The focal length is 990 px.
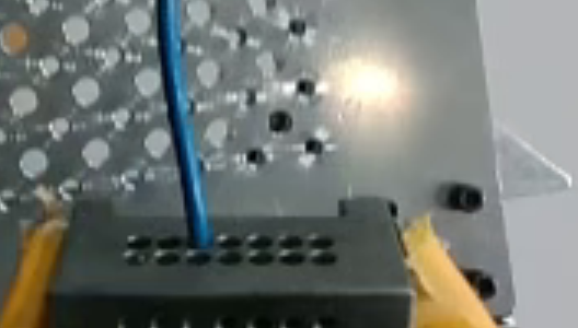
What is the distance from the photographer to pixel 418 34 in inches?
12.97

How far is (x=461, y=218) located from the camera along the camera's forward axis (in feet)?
1.112

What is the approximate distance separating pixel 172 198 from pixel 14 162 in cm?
5.1

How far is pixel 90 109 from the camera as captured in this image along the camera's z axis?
0.307 meters

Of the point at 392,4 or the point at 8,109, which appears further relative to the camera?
the point at 392,4

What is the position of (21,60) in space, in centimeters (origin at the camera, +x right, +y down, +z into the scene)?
(-8.3, -3.2, 30.1)

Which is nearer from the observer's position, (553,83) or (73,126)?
(73,126)

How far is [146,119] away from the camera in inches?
12.27

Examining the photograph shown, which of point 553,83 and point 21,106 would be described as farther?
point 553,83

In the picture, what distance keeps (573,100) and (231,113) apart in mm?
128

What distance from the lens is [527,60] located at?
357 millimetres

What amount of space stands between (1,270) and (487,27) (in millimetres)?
185

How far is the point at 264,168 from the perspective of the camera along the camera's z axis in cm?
32.2

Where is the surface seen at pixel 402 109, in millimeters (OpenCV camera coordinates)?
(37, -18, 331)

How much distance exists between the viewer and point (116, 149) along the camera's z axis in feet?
1.018

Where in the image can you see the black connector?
[234,273]

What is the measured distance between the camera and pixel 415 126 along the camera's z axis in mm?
332

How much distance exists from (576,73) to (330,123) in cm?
9.8
